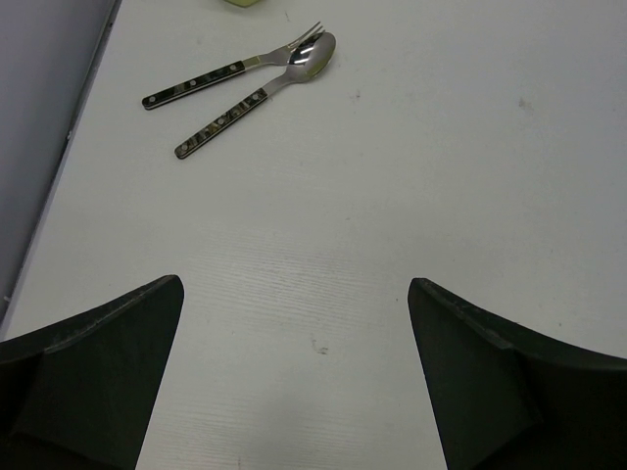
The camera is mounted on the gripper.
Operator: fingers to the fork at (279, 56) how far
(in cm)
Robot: 35.4
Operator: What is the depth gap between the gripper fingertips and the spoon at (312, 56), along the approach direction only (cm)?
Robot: 33.1
